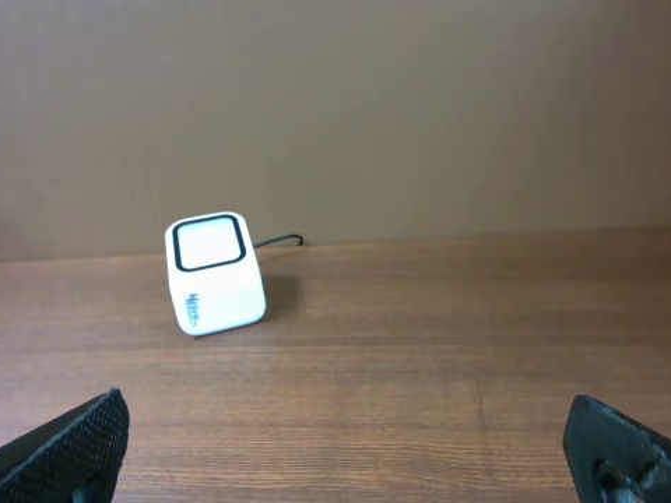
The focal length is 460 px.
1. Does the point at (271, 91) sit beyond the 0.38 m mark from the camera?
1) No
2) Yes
2)
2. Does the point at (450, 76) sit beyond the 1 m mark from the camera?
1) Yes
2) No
2)
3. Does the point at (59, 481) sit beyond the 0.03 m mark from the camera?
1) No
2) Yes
2)
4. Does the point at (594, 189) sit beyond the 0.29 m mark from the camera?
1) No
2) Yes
2)
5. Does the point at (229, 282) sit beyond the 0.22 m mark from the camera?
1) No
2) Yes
2)
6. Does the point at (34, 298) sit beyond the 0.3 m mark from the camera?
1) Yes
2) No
1)
